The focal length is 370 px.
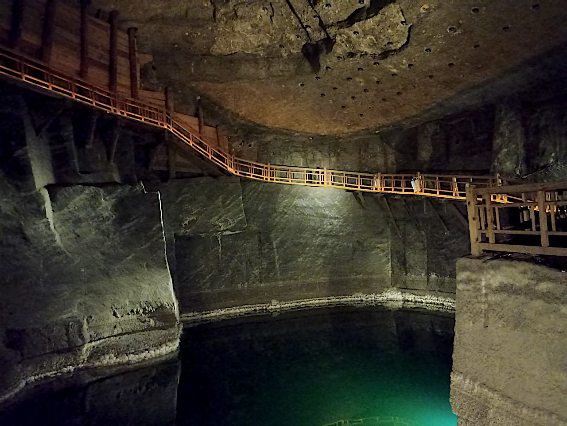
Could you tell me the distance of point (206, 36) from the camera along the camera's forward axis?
10.8m

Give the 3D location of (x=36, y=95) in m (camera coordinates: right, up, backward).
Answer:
(-5.54, 2.63, -8.34)

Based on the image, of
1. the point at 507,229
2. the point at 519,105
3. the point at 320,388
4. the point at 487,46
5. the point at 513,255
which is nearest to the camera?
the point at 513,255

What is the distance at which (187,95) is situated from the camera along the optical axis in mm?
12398

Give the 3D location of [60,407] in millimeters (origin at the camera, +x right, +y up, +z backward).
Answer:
(-4270, -3723, -7105)

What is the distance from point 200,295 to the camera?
12867mm

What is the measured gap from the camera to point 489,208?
4.44 metres

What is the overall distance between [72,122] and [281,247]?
311 inches

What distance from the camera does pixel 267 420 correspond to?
6.64 m

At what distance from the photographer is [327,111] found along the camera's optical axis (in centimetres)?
1316

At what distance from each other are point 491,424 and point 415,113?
36.2 ft

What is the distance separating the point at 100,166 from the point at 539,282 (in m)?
9.69

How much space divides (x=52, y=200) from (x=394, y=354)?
912 centimetres

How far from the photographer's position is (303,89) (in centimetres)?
1202

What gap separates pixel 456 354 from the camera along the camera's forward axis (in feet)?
14.5

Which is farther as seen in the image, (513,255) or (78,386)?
(78,386)

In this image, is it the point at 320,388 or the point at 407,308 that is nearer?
the point at 320,388

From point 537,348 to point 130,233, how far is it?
8.76 m

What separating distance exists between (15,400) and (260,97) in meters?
10.3

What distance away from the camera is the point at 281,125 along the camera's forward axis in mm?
13922

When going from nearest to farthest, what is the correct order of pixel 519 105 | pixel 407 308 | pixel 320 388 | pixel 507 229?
pixel 507 229 < pixel 320 388 < pixel 519 105 < pixel 407 308

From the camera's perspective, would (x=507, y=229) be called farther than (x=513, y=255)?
Yes

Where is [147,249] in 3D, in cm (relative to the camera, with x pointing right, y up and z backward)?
(-357, -96, -973)
